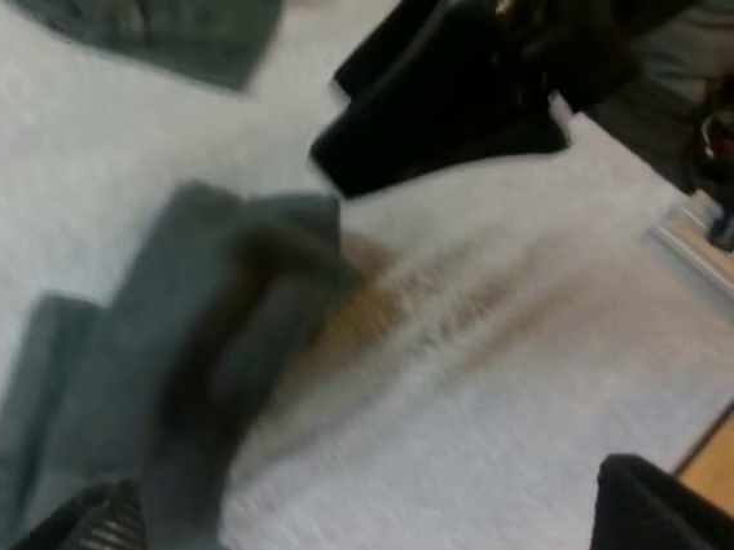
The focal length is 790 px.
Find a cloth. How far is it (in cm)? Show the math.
Pixel: (143, 391)
Endpoints: (32, 316), (256, 412)
Size in pixels = √((256 - 32)² + (412 - 316)²) = 244 px
Real size ≈ 13.2 cm
Depth = focal length × real size / size in pixels = 790 × 13.2 / 244 = 42.7 cm
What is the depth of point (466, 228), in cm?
57.0
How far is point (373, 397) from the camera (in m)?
0.46
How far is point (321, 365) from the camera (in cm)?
46.4
